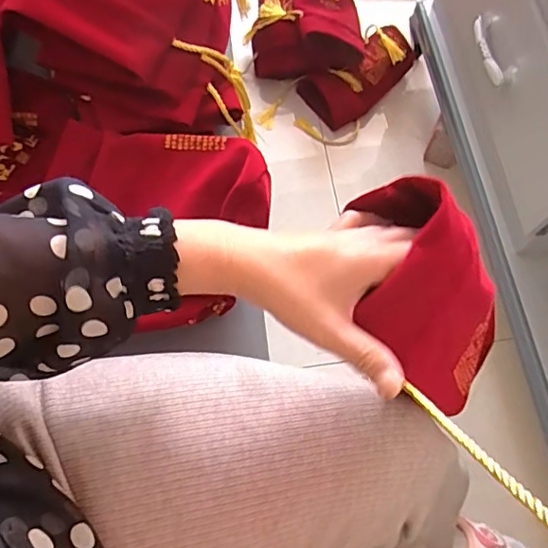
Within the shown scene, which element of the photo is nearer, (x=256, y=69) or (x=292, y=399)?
(x=292, y=399)

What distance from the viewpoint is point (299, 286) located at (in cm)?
30.3

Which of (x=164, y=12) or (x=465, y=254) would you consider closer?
(x=465, y=254)

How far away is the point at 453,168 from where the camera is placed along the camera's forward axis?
943mm

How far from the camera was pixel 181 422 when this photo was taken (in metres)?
0.382

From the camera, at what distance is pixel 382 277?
31.4 centimetres

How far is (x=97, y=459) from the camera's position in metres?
0.366

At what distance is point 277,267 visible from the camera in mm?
303

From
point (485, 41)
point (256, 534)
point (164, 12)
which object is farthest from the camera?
point (485, 41)

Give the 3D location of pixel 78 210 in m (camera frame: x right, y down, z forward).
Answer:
(-0.112, -0.036, 0.302)

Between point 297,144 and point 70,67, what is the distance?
0.578 m

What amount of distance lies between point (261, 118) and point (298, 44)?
0.159m

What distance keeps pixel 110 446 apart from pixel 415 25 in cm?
82.6

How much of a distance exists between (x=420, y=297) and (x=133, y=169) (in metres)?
0.287

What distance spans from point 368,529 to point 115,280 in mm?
256

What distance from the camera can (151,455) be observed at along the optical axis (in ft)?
1.211

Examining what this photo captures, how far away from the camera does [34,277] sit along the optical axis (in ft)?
0.968

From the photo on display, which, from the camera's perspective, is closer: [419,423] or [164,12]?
[419,423]

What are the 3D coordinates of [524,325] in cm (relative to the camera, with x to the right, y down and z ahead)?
(37.1, 7.5, 81.4)

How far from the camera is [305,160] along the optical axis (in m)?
1.003

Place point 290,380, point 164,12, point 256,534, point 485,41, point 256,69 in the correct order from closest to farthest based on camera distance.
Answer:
point 256,534
point 290,380
point 164,12
point 485,41
point 256,69

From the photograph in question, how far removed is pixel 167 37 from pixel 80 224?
0.251 m

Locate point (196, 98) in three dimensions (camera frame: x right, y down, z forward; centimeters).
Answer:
(-7.5, -16.8, 50.9)
